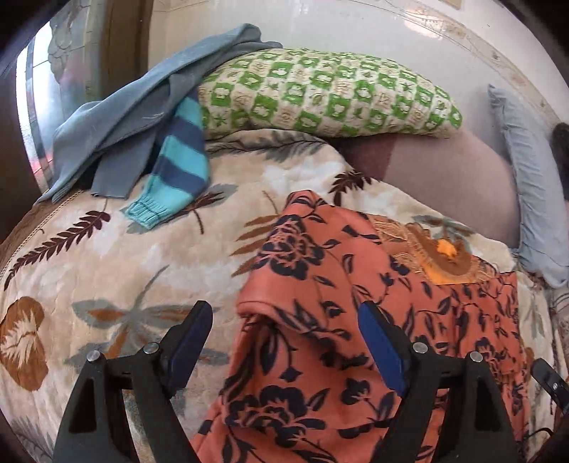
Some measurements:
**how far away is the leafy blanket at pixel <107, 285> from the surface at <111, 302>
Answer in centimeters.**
I'd say 2.3 centimetres.

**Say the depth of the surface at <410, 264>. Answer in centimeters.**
24.9 centimetres.

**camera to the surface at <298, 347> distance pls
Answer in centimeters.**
14.5 centimetres from the camera.

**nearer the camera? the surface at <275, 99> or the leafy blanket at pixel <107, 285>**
The leafy blanket at pixel <107, 285> is the nearer one.

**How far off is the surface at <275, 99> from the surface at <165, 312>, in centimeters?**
It's about 33.6 centimetres.

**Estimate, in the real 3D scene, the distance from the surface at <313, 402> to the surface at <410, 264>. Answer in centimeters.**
About 20.9 centimetres apart.

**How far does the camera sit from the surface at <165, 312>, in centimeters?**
I'd say 16.7 centimetres.

